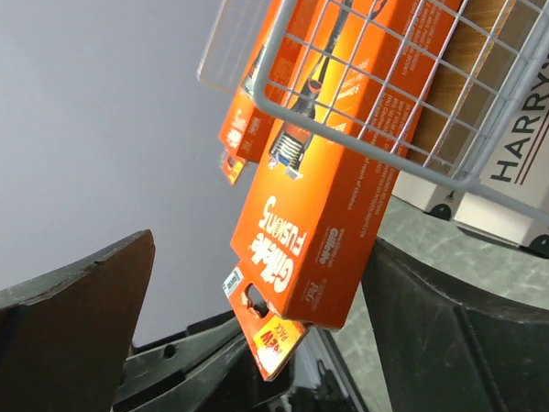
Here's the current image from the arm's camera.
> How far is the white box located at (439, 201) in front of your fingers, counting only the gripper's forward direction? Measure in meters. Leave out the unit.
0.105
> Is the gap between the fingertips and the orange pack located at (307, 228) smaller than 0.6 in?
no
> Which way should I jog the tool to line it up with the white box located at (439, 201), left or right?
right
